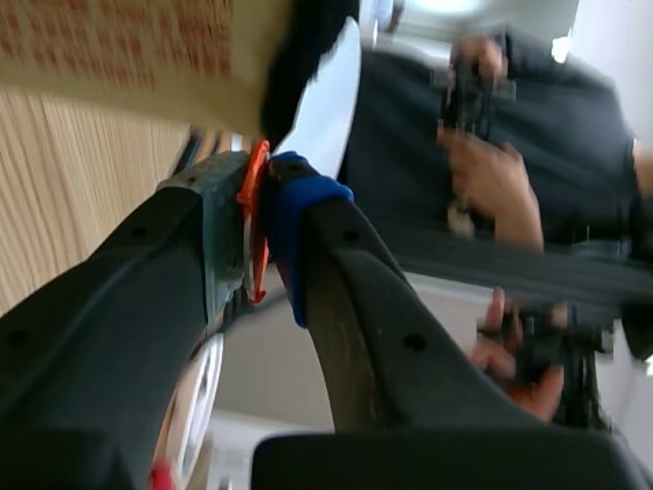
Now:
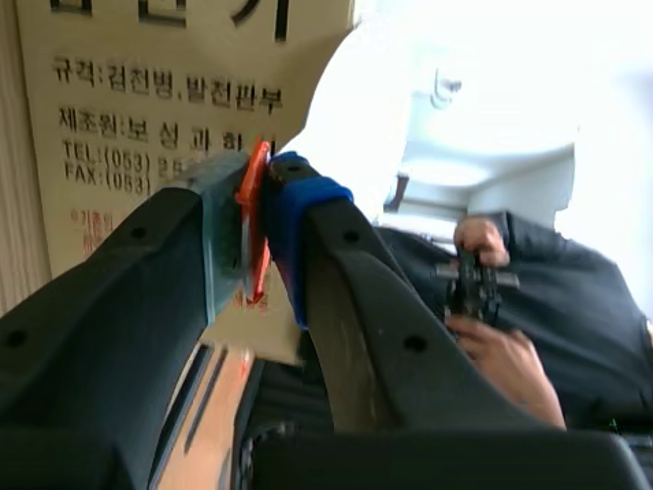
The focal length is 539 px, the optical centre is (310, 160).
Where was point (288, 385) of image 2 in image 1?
hidden
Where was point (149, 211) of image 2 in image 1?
on the gripper
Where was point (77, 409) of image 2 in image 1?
on the gripper
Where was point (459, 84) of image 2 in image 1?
out of view
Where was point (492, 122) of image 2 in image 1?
out of view
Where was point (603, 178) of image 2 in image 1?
[608, 4]
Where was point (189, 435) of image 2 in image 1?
hidden
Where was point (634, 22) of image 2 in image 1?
out of view
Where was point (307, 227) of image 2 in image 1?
on the gripper
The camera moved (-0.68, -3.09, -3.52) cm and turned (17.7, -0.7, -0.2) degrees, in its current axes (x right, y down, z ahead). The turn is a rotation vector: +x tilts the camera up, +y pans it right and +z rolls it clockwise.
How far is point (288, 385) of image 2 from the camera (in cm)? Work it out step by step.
In image 1: hidden, so can't triangulate
Depth by eye ~ 79.5 cm
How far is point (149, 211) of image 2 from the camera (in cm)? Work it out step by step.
In image 1: it moves with the camera, so can't triangulate
Depth by eye ~ 9.4 cm
